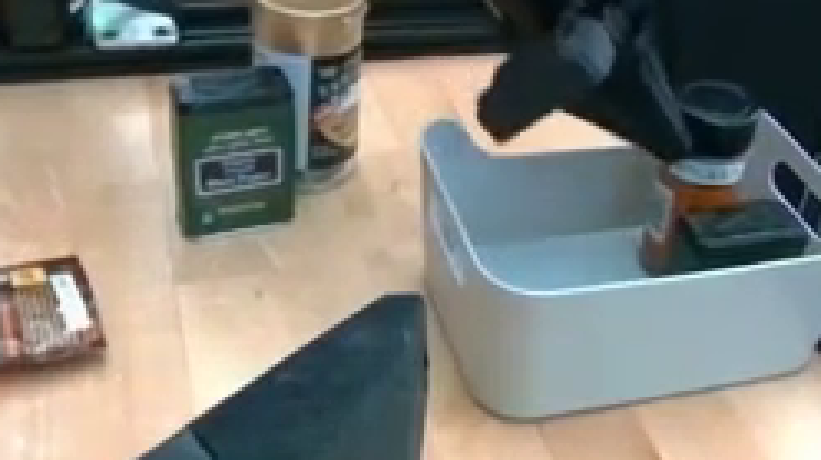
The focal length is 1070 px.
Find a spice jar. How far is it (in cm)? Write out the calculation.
Pixel: (696, 180)
Edges: (660, 170), (736, 190)
Size in the image = √((736 - 660)² + (190 - 170)²) = 79 px
Real size ≈ 3.9 cm
Depth = focal length × real size / size in the image = 1070 × 3.9 / 79 = 52.8 cm
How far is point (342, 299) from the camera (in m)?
0.530
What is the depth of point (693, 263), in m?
0.481
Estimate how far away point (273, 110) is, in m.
0.534
